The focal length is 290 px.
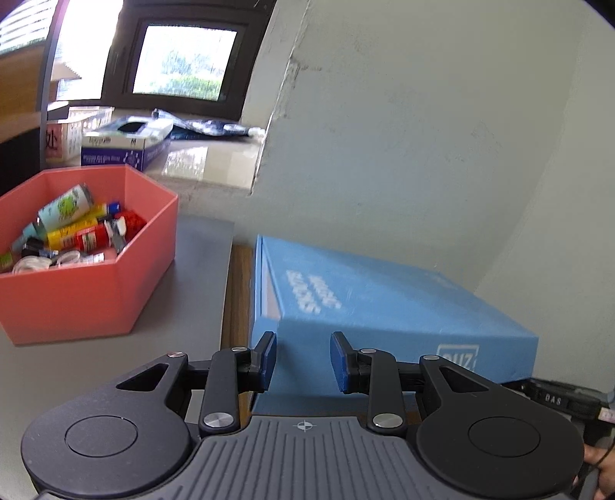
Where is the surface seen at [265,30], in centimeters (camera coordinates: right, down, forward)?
(-16.8, -100.9, 90.8)

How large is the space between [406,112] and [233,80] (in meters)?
0.979

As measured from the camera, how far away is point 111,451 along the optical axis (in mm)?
41

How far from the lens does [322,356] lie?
0.564 feet

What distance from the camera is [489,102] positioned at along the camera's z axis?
38.3 cm

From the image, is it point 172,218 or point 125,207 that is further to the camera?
point 125,207

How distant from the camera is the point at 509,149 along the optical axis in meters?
0.434

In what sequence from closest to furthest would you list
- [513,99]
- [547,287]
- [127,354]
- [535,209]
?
[127,354], [513,99], [547,287], [535,209]

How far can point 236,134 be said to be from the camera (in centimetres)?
76.3

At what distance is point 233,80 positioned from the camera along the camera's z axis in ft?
3.408

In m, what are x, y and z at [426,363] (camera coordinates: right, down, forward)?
(0.043, 0.034, 0.091)

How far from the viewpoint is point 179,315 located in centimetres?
27.1

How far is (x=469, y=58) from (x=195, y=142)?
644 millimetres

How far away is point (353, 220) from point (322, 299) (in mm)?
316

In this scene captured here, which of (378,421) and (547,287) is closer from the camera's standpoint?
(378,421)

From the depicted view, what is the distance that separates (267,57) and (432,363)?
1249 millimetres

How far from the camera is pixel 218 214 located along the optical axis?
470 millimetres

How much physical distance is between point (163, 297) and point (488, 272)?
685 millimetres

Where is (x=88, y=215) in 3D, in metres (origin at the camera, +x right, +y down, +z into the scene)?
(-0.295, -0.072, 0.308)

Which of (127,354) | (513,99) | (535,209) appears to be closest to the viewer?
(127,354)

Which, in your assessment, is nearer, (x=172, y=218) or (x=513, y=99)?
(x=172, y=218)

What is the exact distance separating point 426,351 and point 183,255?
302 millimetres

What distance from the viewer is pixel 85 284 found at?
0.176 m
